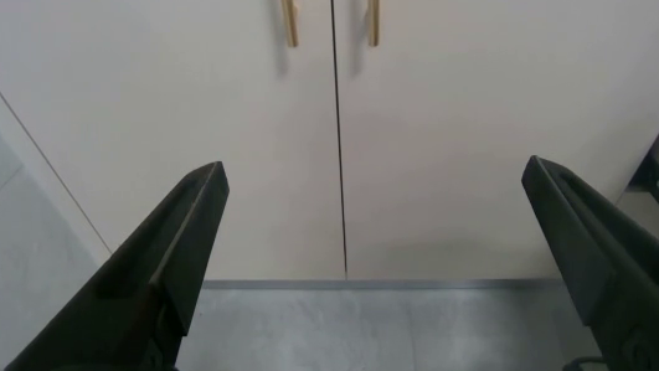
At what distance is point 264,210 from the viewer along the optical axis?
0.53m

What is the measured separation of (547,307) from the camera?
0.69m

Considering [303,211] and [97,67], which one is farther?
[303,211]

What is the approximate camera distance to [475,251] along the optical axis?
58.1 cm

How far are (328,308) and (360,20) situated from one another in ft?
1.66

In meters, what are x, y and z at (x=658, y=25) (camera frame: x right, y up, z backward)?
(0.302, 0.147, -0.359)

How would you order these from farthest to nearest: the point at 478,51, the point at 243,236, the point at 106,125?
the point at 243,236 > the point at 106,125 > the point at 478,51

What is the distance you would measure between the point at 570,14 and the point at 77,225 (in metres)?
0.65

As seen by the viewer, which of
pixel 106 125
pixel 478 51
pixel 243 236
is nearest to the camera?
pixel 478 51

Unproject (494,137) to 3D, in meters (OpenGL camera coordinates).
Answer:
(0.184, 0.054, -0.444)

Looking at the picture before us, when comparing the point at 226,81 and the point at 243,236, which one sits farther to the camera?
the point at 243,236

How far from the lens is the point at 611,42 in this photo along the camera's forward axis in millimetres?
370

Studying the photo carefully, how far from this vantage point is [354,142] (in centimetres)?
45.3

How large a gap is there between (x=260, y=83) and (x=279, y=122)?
0.156ft

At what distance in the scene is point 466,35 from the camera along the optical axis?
1.211 feet

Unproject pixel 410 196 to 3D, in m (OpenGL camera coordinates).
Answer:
(0.102, -0.014, -0.508)

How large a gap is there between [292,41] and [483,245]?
0.39 m

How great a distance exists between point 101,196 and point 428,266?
460 millimetres

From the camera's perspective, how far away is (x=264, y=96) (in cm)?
42.0

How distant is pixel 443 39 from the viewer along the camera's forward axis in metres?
0.37

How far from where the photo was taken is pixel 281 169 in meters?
0.48

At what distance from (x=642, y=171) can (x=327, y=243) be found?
417mm
